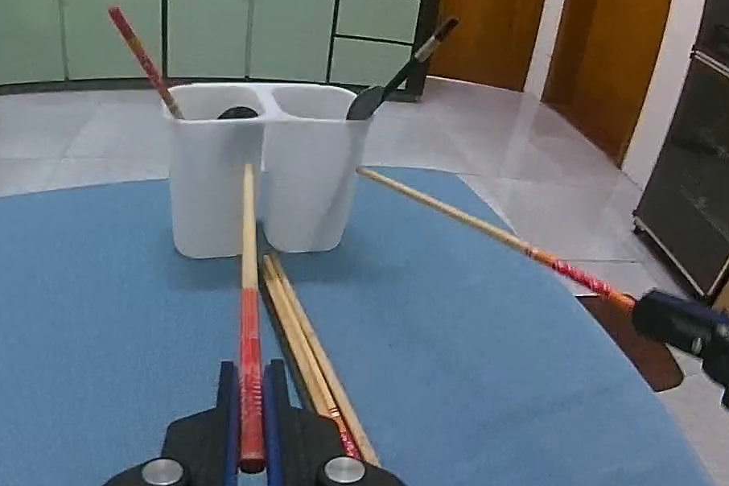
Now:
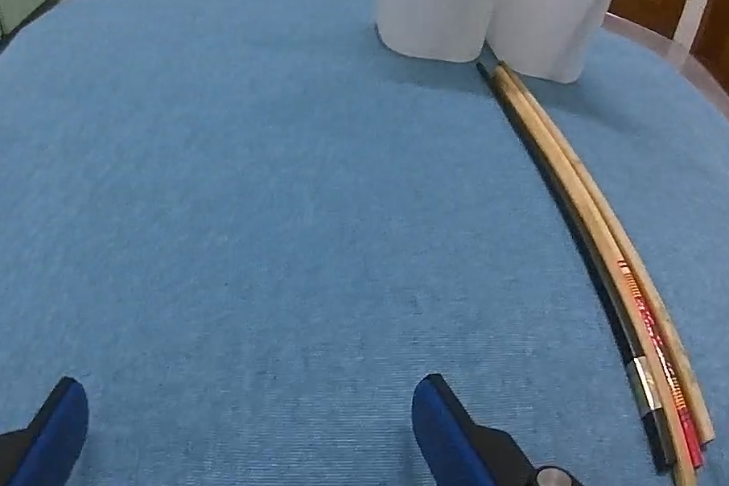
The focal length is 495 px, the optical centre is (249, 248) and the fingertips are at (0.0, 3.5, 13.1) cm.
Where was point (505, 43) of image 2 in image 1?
[276, 224]
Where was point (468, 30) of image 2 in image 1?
[237, 232]
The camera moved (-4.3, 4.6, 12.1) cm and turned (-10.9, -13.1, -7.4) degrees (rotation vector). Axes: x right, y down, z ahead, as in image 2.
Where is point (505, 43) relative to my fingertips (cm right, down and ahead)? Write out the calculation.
Match in image 1: (276, 224)
Lens distortion: too large to triangulate
Depth ~ 25.4 cm
Right of the camera ~ 15.6 cm
Down from the camera ~ -12.5 cm
Offset = (right, down, depth) - fingertips = (15.6, -12.5, 25.4) - (0.0, 3.5, 13.1) = (15.6, -16.0, 12.3) cm
Would closing now pinch that exact spot? no
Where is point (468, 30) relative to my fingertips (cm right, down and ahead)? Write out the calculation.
Match in image 1: (237, 232)
Lens distortion: too large to triangulate
Depth ~ 24.5 cm
Right of the camera ~ 12.6 cm
Down from the camera ~ -12.5 cm
Offset = (right, down, depth) - fingertips = (12.6, -12.5, 24.5) - (0.0, 3.5, 13.1) = (12.6, -16.0, 11.4) cm
Would closing now pinch that exact spot? no
